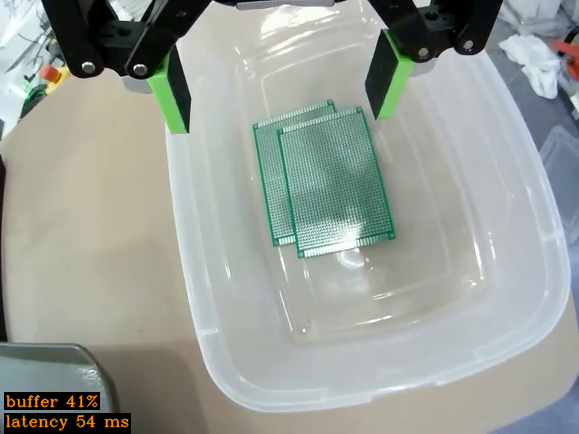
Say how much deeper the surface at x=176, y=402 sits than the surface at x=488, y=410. About 3.0 inches.
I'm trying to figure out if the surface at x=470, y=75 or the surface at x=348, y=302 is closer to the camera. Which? The surface at x=470, y=75.
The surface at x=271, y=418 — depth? About 9.8 inches.
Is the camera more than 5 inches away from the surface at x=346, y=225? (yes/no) Yes.
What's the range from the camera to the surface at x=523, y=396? About 7.6 inches.
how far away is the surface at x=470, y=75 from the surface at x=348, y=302 About 7.7 inches.
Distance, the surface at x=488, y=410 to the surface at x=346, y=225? About 8.0 inches.
